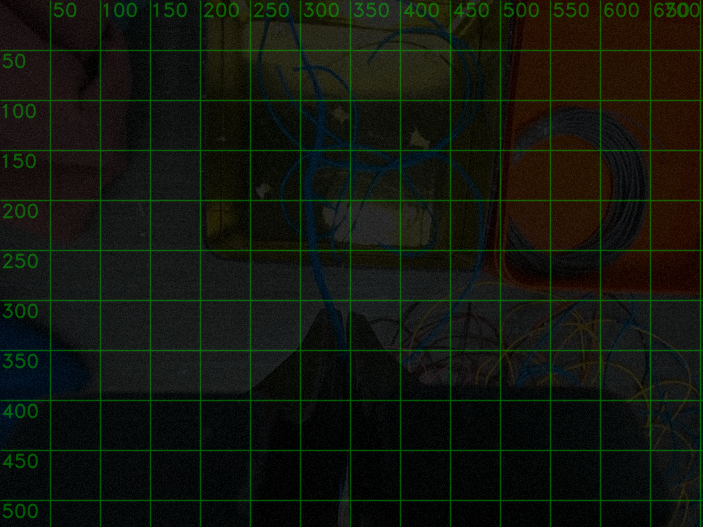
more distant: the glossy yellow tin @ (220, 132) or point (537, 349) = point (537, 349)
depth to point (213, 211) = 25.2 centimeters
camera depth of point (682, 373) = 34.8 centimeters
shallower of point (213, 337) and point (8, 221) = point (8, 221)
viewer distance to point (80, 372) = 29.1 centimeters
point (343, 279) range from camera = 30.9 centimeters
